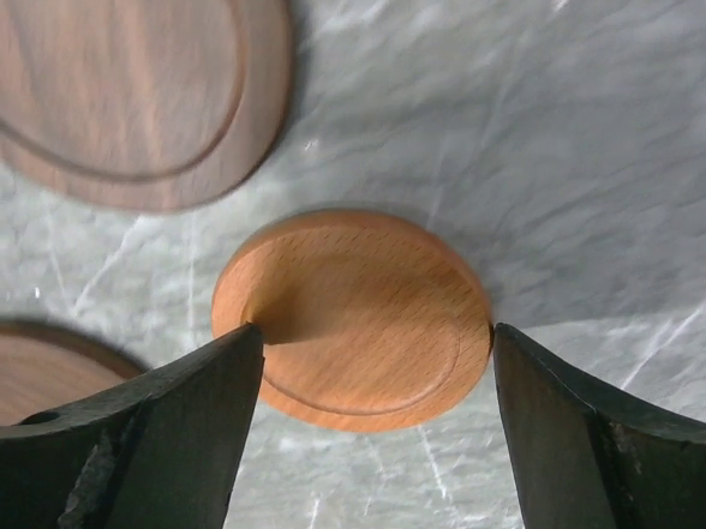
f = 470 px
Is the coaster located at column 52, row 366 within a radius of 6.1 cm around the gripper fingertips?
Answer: No.
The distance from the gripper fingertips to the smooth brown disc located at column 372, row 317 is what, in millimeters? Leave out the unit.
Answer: 6
